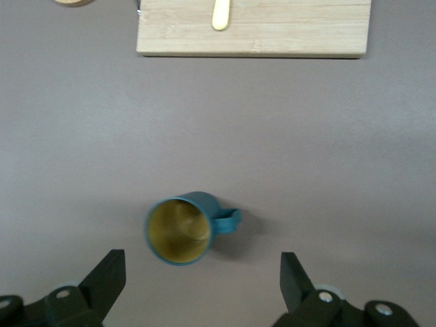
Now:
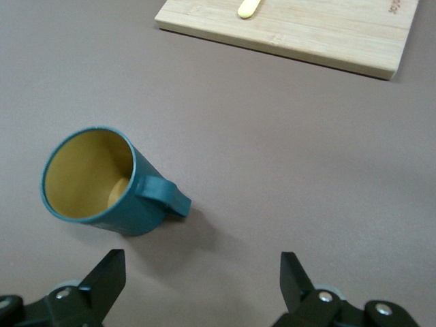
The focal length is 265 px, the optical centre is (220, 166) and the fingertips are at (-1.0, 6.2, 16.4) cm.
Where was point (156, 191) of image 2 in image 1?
[228, 227]
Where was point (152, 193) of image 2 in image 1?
[226, 229]
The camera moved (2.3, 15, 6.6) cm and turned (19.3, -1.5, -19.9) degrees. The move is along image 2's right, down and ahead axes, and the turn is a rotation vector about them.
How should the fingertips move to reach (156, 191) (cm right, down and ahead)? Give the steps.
Same point in image 1: (228, 227)
Lens distortion: small
With the camera's turn undone = (228, 227) rotated by (-19.3, 1.5, 19.9) degrees = (195, 331)
Disparity in y = 331 - 191 = 140 px
Pixels from centre = 331 - 166 = 165 px
Depth = (focal length · move down - pixels from centre · move ahead) / disparity = (265 · 15 - 165 · 6.6) / 140 = (3975 - 1089) / 140 = 2886 / 140 = 20.6 cm
Right of the camera = (x - centre x) · depth / focal length = (156 - 220) · 20.6 / 265 = -5.0 cm
Down from the camera = (y - centre y) · depth / focal length = (191 - 166) · 20.6 / 265 = 1.9 cm
From the fingertips = (right, down, depth) - fingertips = (-5.0, 1.9, 20.6) - (-1.0, 6.2, 16.4) = (-4.0, -4.3, 4.2) cm
If I closed now, would that point be between the fingertips? no
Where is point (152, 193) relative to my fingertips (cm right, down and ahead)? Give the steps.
Same point in image 1: (226, 229)
Lens distortion: small
With the camera's turn undone = (226, 229) rotated by (-19.3, 1.5, 19.9) degrees = (192, 333)
Disparity in y = 333 - 193 = 140 px
Pixels from centre = 333 - 166 = 167 px
Depth = (focal length · move down - pixels from centre · move ahead) / disparity = (265 · 15 - 167 · 6.6) / 140 = (3975 - 1102.2) / 140 = 2872.8 / 140 = 20.5 cm
Right of the camera = (x - centre x) · depth / focal length = (152 - 220) · 20.5 / 265 = -5.3 cm
Down from the camera = (y - centre y) · depth / focal length = (193 - 166) · 20.5 / 265 = 2.1 cm
From the fingertips = (right, down, depth) - fingertips = (-5.3, 2.1, 20.5) - (-1.0, 6.2, 16.4) = (-4.3, -4.1, 4.1) cm
If I closed now, would that point be between the fingertips? no
